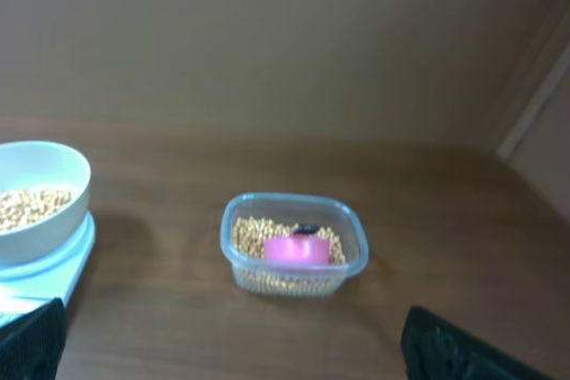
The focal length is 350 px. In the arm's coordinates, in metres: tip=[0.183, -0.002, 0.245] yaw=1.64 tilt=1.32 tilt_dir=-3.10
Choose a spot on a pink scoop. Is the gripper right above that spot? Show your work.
Pink scoop: at (297, 248)
Spot straight below the gripper: below the picture
Offset right in the picture ≈ 0.077 m
Offset up in the picture ≈ 0.192 m
Picture right, in the arm's axes = (cos(yaw), sin(yaw)) = (cos(1.64), sin(1.64)) = (-0.069, 0.998)
Picture up, in the arm's axes = (-sin(yaw), cos(yaw)) = (-0.998, -0.069)
Move = offset right * picture right + offset up * picture up = 0.077 * (-0.069, 0.998) + 0.192 * (-0.998, -0.069) = (-0.197, 0.064) m
Goal = tip + move = (0.183, -0.002) + (-0.197, 0.064) = (-0.014, 0.062) m
Distance to move = sqrt((-0.197)^2 + 0.064^2) = 0.207 m
Lined up (within 0.02 m)? 0.207 >= 0.02, so no
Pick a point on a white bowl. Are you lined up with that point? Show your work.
White bowl: at (21, 165)
Spot straight below the gripper: below the picture
Offset right in the picture ≈ -0.256 m
Offset up in the picture ≈ 0.307 m
Picture right, in the arm's axes = (cos(yaw), sin(yaw)) = (cos(1.64), sin(1.64)) = (-0.069, 0.998)
Picture up, in the arm's axes = (-sin(yaw), cos(yaw)) = (-0.998, -0.069)
Move = offset right * picture right + offset up * picture up = -0.256 * (-0.069, 0.998) + 0.307 * (-0.998, -0.069) = (-0.289, -0.277) m
Goal = tip + move = (0.183, -0.002) + (-0.289, -0.277) = (-0.106, -0.279) m
Distance to move = sqrt((-0.289)^2 + (-0.277)^2) = 0.400 m
Lined up (within 0.02 m)? 0.400 >= 0.02, so no
